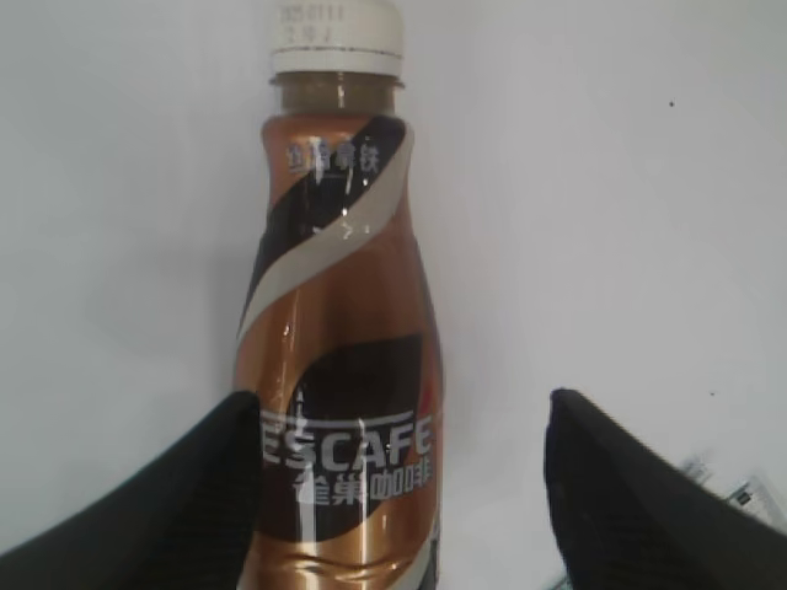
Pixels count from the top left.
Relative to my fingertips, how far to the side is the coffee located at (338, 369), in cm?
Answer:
1.5 cm left.
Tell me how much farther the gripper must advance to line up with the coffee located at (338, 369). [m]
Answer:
0.022 m.
